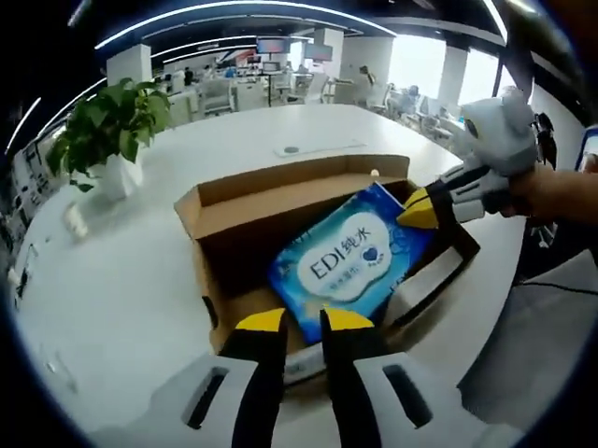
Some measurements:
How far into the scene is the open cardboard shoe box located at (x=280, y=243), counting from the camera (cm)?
22.1 centimeters
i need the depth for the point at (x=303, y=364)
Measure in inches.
5.6 inches
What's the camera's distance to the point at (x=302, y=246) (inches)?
8.5 inches
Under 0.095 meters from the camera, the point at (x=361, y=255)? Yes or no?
no
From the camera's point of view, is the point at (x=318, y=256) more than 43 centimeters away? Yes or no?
no
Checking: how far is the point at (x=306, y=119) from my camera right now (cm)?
73.0 centimeters
